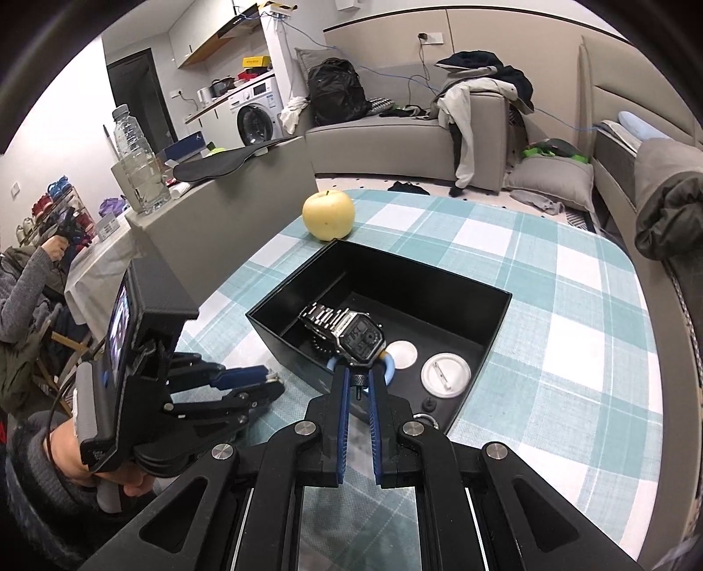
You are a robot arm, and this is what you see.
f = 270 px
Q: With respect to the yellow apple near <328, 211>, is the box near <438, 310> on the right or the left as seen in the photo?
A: Right.
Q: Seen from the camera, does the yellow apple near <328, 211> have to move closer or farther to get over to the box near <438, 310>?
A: Closer.
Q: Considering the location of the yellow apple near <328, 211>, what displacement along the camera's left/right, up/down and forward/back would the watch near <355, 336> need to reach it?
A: Left by 0.038 m; up by 0.150 m; forward by 0.129 m.
